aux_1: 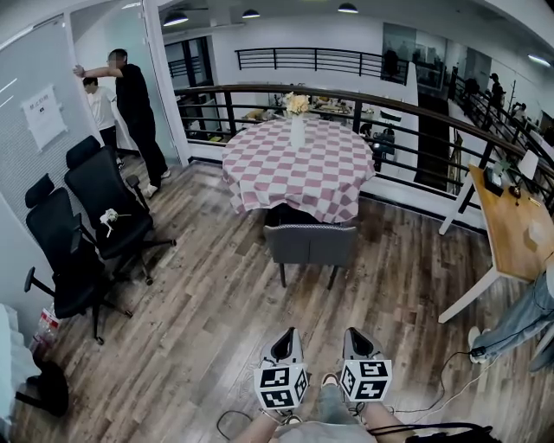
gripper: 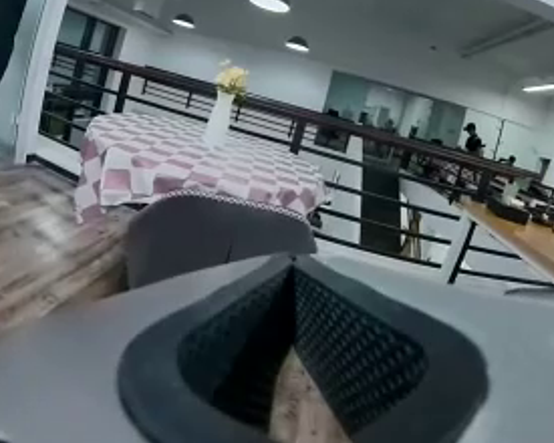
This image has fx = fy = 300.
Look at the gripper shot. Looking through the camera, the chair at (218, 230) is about 2.0 ft away.
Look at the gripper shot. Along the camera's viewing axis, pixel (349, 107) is 19.1 ft out.
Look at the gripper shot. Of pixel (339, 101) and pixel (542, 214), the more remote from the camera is pixel (339, 101).
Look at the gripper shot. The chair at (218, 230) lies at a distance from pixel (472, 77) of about 22.4 ft.
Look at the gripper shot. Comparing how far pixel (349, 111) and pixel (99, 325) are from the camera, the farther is pixel (349, 111).
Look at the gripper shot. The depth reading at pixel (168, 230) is 1.9 ft.
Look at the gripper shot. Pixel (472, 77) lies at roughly 16.9 ft from the camera.
